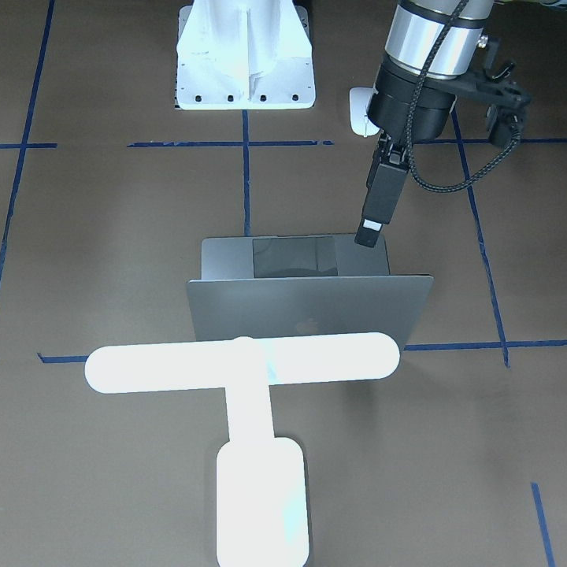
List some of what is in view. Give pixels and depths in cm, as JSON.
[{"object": "white desk lamp", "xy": [261, 514], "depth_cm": 42.4}]
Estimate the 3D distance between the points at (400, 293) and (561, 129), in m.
0.62
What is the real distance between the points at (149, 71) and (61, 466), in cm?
74.1
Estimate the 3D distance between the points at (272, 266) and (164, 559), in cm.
45.0
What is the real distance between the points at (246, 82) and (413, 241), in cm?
42.5
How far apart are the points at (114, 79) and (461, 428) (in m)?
0.88
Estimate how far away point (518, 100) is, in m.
0.47
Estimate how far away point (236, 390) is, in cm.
45.5
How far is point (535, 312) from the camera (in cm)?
88.5
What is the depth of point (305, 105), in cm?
103.0
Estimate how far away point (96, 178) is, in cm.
95.6
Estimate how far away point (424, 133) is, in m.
0.49
